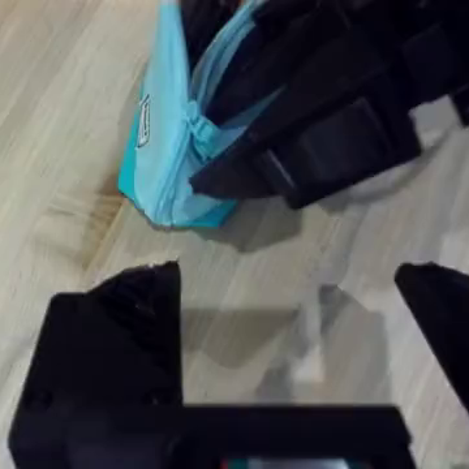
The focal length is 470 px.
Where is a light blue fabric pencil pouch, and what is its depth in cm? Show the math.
Position in the image: (176, 141)
Endpoints: (172, 225), (218, 33)
Apparent size = sqrt((218 - 172)**2 + (225 - 33)**2) = 197 px
Physical size ~ 11.1 cm
Depth = focal length * physical size / apparent size = 470 * 11.1 / 197 = 26.5 cm
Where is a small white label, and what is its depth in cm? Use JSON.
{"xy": [143, 130], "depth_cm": 29.2}
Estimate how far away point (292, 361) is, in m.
0.311
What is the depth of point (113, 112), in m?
0.346
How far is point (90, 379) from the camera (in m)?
0.139
